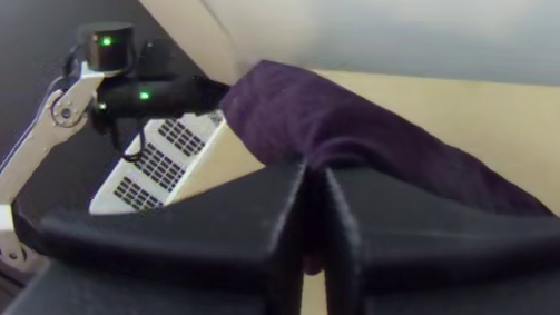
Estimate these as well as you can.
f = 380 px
Prompt: Depth reading at the surface at (48, 76)?
Response: 1468 mm

Prompt: Estimate the distance that separates the surface at (48, 76) and the surface at (119, 84).
Response: 1339 mm

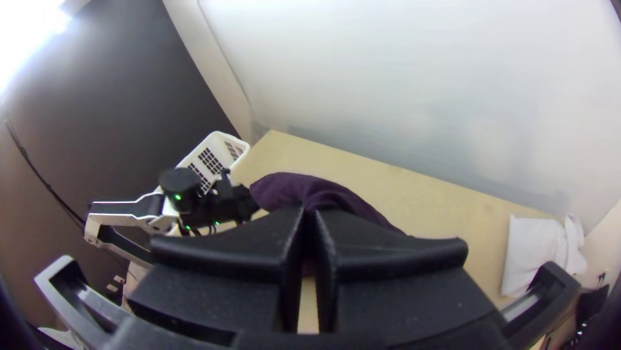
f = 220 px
Prompt: Depth reading at the surface at (224, 131)?
Response: 1789 mm

Prompt: Estimate the distance that separates the surface at (350, 147) and the surface at (287, 40).
Response: 507 mm

